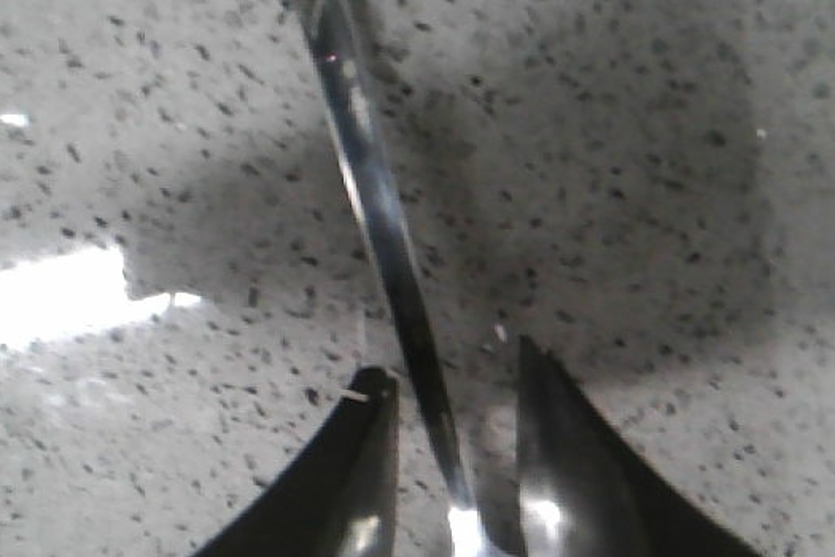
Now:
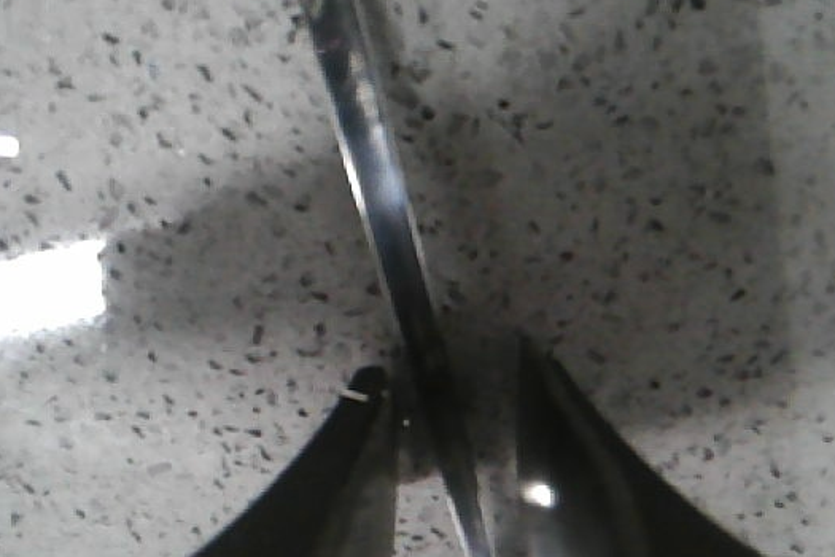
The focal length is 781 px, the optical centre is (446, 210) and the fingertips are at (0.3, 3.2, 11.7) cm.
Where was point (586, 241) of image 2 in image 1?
[553, 208]
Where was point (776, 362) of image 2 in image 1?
[730, 320]
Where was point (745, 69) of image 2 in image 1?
[694, 48]
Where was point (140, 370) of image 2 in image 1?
[144, 331]
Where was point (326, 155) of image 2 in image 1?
[314, 128]
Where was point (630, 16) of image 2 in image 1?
[589, 0]
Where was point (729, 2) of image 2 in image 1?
out of view
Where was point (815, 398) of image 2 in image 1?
[766, 355]
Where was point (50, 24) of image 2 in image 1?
[60, 8]
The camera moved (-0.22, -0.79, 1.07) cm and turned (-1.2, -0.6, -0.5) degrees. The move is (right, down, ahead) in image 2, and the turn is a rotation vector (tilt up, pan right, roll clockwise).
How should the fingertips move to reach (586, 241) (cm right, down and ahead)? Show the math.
In image 1: (553, 208)
Lens distortion: small
Without the rotation = (553, 208) rotated by (1.2, 0.6, 0.5) degrees = (561, 193)
Parallax in y = 193 - 241 = -48 px
Pixels from centre = 193 - 210 = -17 px
Depth = (focal length * move down - pixels from centre * move ahead) / parallax = (781 * (-0.79) - (-17) * 1.07) / (-48) = (-616.99 - (-18.19)) / (-48) = -598.8 / (-48) = 12.5 cm
Right of the camera = (x - centre x) * depth / focal length = (586 - 446) * 12.5 / 781 = 2.2 cm
Down from the camera = (y - centre y) * depth / focal length = (241 - 210) * 12.5 / 781 = 0.5 cm
From the fingertips = (right, down, depth) - fingertips = (2.2, 0.5, 12.5) - (0.3, 3.2, 11.7) = (1.9, -2.7, 0.8) cm
Would the fingertips close on that exact spot? no
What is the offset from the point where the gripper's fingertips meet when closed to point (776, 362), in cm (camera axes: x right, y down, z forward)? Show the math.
In image 1: (730, 320)
Lens distortion: small
Without the rotation = (730, 320) rotated by (1.2, 0.6, 0.5) degrees = (738, 306)
Parallax in y = 306 - 362 = -56 px
Pixels from centre = 306 - 210 = 96 px
Depth = (focal length * move down - pixels from centre * move ahead) / parallax = (781 * (-0.79) - 96 * 1.07) / (-56) = (-616.99 - 102.72) / (-56) = -719.71 / (-56) = 12.9 cm
Right of the camera = (x - centre x) * depth / focal length = (776 - 446) * 12.9 / 781 = 5.5 cm
Down from the camera = (y - centre y) * depth / focal length = (362 - 210) * 12.9 / 781 = 2.5 cm
From the fingertips = (right, down, depth) - fingertips = (5.5, 2.5, 12.9) - (0.3, 3.2, 11.7) = (5.2, -0.7, 1.2) cm
Would the fingertips close on that exact spot? no
